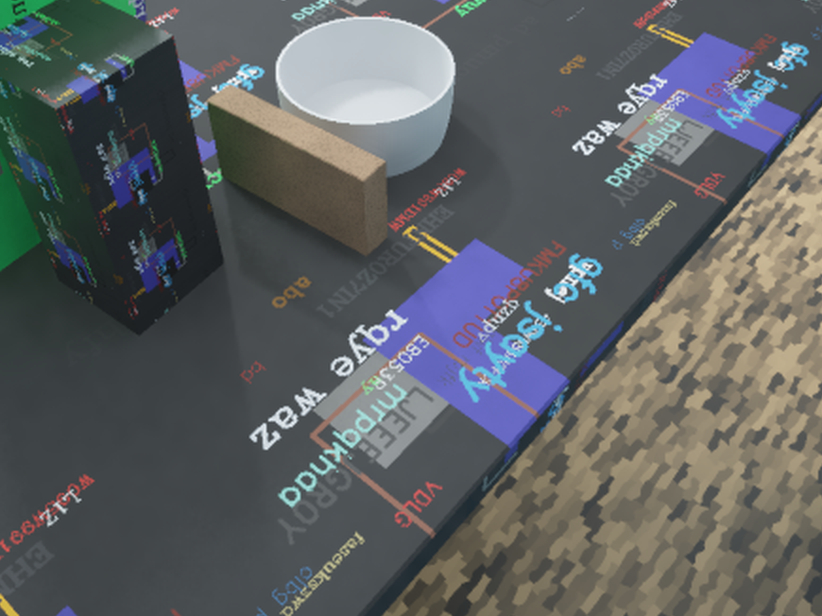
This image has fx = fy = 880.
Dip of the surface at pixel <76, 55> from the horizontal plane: 0 degrees
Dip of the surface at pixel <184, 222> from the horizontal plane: 90 degrees
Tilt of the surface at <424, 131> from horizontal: 87 degrees
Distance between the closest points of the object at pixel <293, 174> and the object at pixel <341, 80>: 2.0 cm
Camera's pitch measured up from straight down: 39 degrees
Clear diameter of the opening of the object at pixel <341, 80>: 12.5 cm
